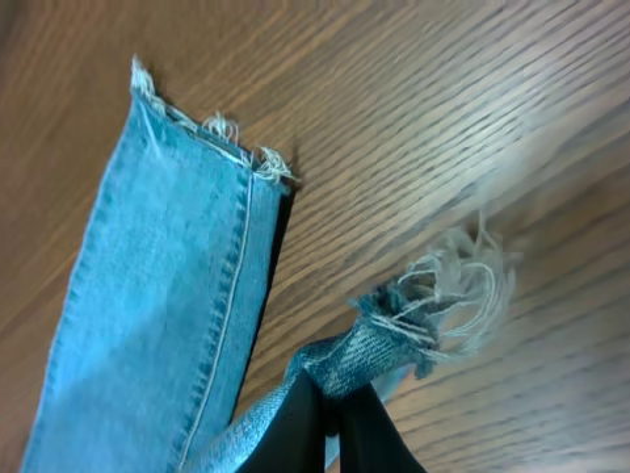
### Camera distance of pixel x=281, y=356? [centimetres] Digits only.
24.1

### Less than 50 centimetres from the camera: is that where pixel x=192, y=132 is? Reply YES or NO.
YES

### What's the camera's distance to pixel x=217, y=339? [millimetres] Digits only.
258

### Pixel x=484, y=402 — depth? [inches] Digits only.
7.5

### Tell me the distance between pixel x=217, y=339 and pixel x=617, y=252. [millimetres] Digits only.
209

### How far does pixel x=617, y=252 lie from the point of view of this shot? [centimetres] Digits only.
15.5

